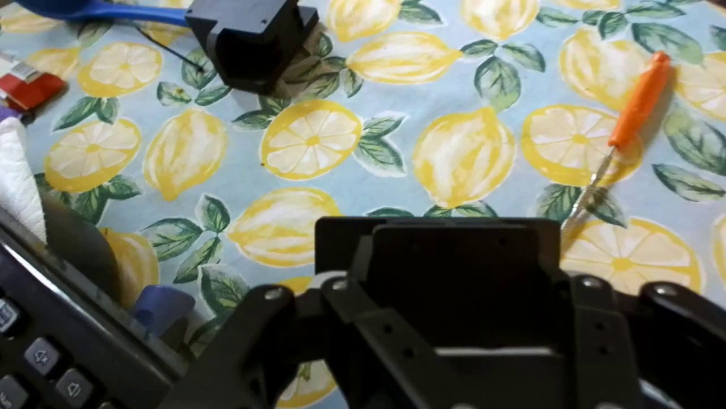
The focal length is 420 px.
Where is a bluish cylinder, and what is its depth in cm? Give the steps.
Pixel: (161, 307)
Opposite edges: (136, 302), (188, 325)
Size in the image = sqrt((188 - 136)**2 + (325 - 302)**2) = 57 px
True size ~ 3.2 cm
Distance from the camera = focal length * true size / size in the image = 420 * 3.2 / 57 = 23.6 cm
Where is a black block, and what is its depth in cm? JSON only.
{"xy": [253, 38], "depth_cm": 33.2}
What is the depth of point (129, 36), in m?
0.425
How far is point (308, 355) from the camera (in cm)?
11.7
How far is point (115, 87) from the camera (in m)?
0.389
